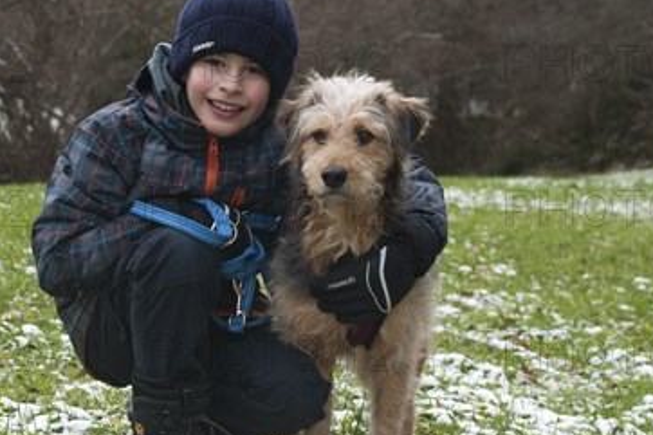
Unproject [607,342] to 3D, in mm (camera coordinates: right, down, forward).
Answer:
(2353, 1045, 7569)

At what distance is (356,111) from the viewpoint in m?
3.55

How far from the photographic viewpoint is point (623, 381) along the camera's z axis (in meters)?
6.47

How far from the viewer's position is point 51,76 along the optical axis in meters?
18.2

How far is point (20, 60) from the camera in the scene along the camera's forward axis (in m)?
17.7

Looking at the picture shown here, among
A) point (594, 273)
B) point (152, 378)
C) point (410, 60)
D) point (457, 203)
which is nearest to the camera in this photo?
point (152, 378)

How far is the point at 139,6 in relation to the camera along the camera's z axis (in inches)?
768

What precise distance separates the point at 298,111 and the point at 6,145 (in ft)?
53.0

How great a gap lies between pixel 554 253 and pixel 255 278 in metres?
8.15

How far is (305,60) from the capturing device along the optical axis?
20.2 metres

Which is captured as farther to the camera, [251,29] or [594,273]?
[594,273]

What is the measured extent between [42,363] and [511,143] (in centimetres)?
2885

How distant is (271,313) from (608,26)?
30569 millimetres

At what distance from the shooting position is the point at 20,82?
58.7ft

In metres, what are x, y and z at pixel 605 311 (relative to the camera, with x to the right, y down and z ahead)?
(2.68, 0.90, 8.70)

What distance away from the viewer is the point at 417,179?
4.00m

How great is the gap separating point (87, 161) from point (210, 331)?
845 millimetres

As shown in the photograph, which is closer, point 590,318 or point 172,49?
point 172,49

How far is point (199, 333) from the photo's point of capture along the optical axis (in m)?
3.39

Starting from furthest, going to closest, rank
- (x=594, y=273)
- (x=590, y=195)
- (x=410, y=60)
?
1. (x=410, y=60)
2. (x=590, y=195)
3. (x=594, y=273)

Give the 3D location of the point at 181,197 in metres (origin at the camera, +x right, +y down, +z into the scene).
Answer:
(-0.57, -0.08, 3.57)

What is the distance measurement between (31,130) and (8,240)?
10.1m

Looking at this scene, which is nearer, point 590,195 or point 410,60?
point 590,195
